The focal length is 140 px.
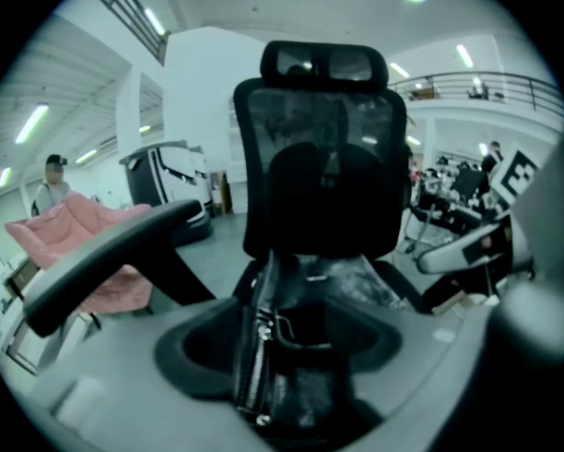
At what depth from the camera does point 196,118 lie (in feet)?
5.328

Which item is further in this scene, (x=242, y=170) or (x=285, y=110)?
(x=242, y=170)

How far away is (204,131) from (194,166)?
726 millimetres

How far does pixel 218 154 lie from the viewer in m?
1.886

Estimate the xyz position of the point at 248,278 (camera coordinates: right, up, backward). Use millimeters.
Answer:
(-88, -136, -344)

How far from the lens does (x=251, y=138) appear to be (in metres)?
0.322

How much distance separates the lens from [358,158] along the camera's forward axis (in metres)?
0.320

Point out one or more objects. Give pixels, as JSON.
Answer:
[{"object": "mesh backrest", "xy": [321, 169]}]

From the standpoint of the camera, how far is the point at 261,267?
1.252 ft

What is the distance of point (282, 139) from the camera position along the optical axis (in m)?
0.319

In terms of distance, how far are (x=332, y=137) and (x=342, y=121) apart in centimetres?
6.2

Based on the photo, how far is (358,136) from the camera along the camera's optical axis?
309 mm

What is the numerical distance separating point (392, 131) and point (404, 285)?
44.1 cm

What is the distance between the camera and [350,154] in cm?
32.0

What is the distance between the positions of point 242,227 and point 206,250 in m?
0.515

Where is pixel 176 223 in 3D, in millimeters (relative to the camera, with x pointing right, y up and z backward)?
(-131, 4, -148)

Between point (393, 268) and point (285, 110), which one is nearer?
point (285, 110)

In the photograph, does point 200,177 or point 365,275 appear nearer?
point 365,275
